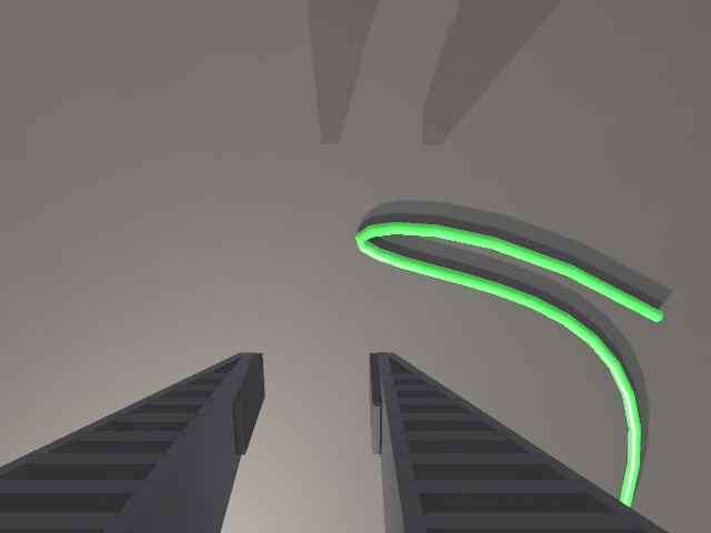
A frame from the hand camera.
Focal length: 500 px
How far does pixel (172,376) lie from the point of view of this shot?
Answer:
19.7 cm.
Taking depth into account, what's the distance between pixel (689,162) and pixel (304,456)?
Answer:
17.9 cm.
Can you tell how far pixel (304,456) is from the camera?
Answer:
20.7 cm.
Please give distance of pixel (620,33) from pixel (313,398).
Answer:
16.5 cm.
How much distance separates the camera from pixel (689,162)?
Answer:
16.8 cm.
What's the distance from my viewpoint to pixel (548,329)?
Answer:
18.7 cm.
